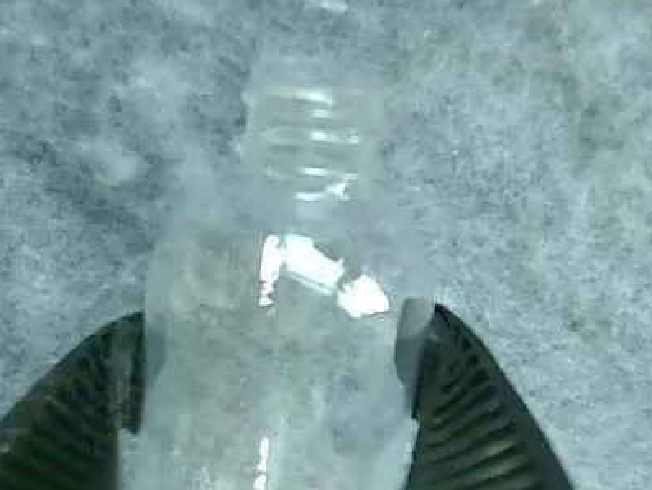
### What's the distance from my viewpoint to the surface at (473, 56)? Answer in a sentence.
From where the picture was taken, the surface at (473, 56) is about 13.5 centimetres away.

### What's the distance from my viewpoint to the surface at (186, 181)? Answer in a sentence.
From where the picture was taken, the surface at (186, 181) is about 13.4 centimetres away.

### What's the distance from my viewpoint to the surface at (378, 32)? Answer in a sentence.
From where the picture was taken, the surface at (378, 32) is about 13.2 centimetres away.

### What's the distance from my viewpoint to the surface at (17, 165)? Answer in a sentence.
From where the picture was taken, the surface at (17, 165) is about 13.0 centimetres away.

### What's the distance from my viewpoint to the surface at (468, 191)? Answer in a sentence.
From where the picture was taken, the surface at (468, 191) is about 14.1 centimetres away.

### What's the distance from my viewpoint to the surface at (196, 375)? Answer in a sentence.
From where the picture was taken, the surface at (196, 375) is about 13.3 centimetres away.

